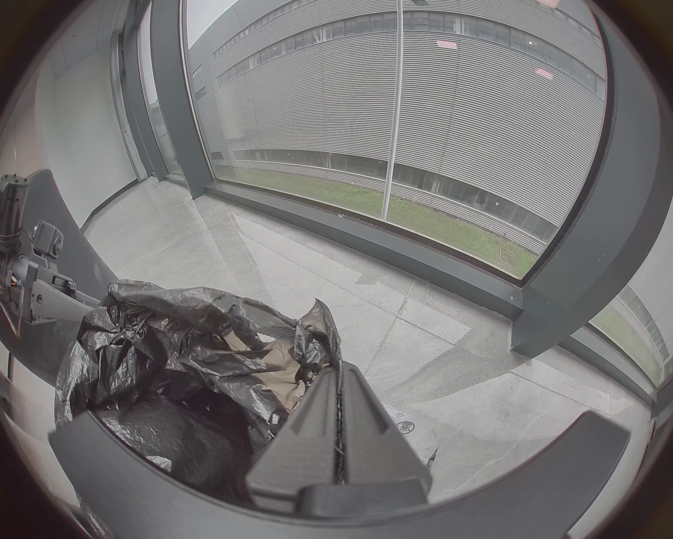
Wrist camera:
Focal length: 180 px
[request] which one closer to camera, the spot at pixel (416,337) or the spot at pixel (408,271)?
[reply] The spot at pixel (416,337)
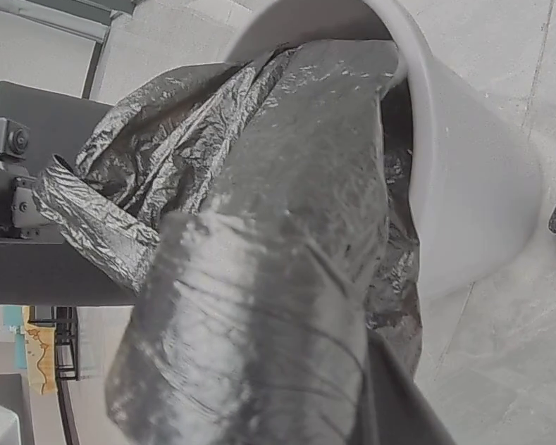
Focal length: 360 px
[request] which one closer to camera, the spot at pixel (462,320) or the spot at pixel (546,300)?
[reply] The spot at pixel (546,300)
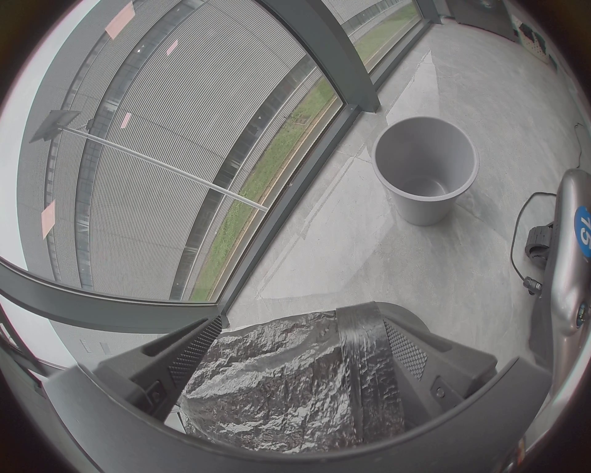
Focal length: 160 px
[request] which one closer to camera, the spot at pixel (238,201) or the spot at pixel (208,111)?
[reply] The spot at pixel (208,111)
